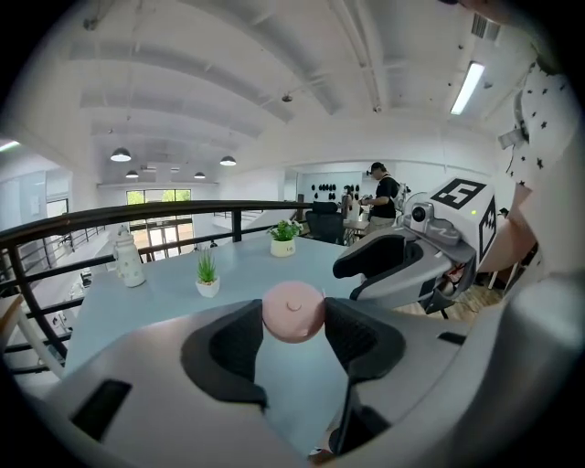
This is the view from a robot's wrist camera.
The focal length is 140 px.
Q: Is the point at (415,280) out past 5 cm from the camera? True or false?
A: true
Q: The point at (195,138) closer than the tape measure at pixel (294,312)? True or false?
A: false
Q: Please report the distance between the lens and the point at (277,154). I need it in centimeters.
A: 415.4 cm
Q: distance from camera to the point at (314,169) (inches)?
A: 198.5 in
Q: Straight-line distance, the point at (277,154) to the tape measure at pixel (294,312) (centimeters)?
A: 489.8 cm
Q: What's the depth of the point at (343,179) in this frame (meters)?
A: 4.917 m
